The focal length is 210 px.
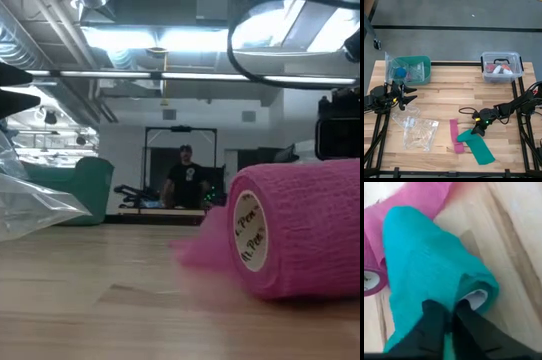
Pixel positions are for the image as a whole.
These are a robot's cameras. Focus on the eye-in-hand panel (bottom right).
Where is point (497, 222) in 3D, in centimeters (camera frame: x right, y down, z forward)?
(2.5, -2.8, 12.5)

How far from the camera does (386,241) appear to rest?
5.30 inches

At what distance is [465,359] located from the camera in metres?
0.086

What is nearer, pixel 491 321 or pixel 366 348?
pixel 491 321

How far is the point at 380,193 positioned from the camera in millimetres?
224

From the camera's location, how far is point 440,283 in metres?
0.099

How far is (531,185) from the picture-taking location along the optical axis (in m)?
0.114

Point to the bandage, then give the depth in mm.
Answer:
(429, 261), 104 mm

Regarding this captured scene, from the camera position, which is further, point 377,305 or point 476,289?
point 377,305

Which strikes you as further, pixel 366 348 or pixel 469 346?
pixel 366 348

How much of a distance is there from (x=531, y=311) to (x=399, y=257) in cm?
7.7

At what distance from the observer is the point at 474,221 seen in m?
0.135

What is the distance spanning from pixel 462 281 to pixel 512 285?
35 millimetres

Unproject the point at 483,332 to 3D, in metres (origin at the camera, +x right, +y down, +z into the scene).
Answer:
(0.010, 0.020, 0.069)

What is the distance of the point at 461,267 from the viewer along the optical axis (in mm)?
97

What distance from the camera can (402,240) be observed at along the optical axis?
0.119m

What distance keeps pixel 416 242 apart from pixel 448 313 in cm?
4.3

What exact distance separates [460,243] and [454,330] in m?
0.054
